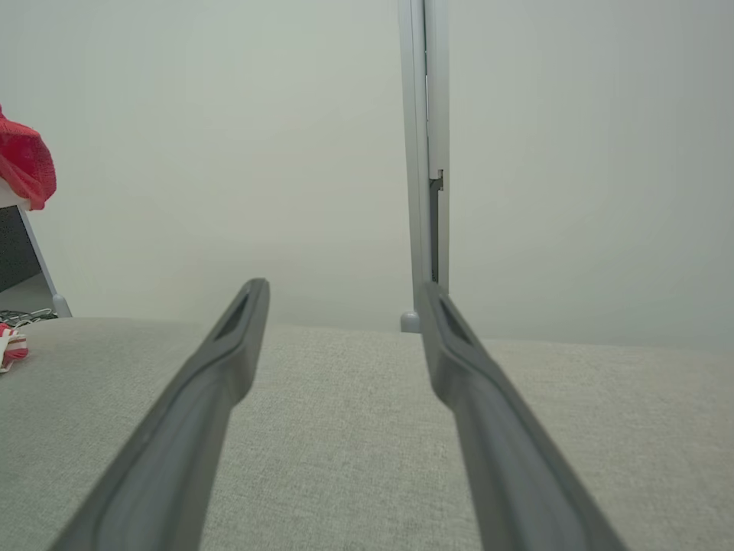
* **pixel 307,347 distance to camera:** 40.1 centimetres
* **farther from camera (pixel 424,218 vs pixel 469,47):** Pixel 424,218
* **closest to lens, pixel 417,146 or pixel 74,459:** Pixel 74,459
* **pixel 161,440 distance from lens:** 5.8 centimetres
